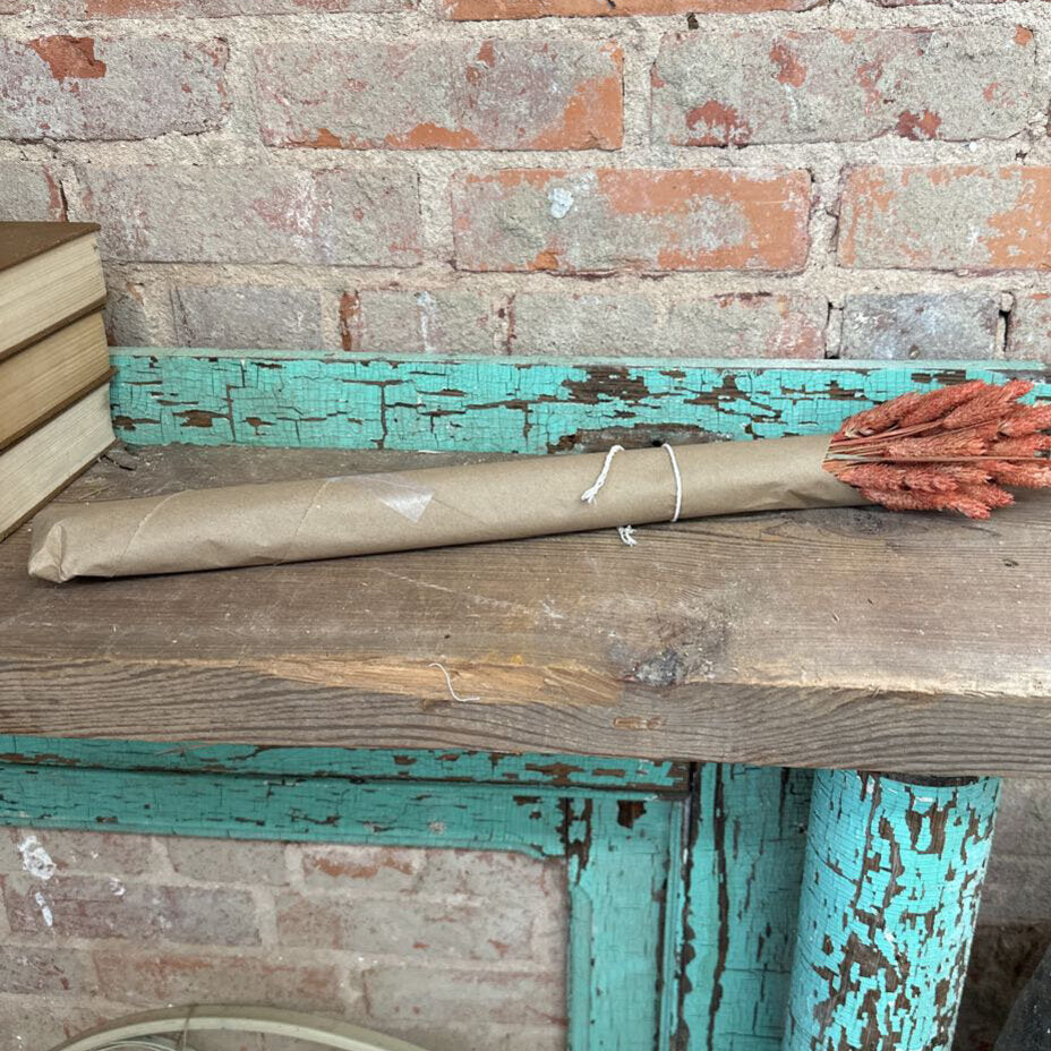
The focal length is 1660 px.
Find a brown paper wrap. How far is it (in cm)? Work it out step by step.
Position in the image: (423, 505)
Edge pixels: (34, 546), (852, 488)
Span in pixels = √((852 − 34)² + (546 − 488)²) = 820 px
Real span ≈ 40.6 cm
Distance = focal length × real span ÷ span in pixels = 1660 × 40.6 ÷ 820 = 82.2 cm
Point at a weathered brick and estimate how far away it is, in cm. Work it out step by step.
Position in the image: (843, 84)
Edge pixels: (656, 92), (1031, 77)
Span in pixels = √((1031 − 656)² + (92 − 77)²) = 375 px
Real span ≈ 20.4 cm
Distance = focal length × real span ÷ span in pixels = 1660 × 20.4 ÷ 375 = 90.3 cm
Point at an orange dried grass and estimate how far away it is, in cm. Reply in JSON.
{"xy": [953, 450], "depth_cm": 83.1}
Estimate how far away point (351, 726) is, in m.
0.751
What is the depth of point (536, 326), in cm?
96.3
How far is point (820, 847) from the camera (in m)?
0.891
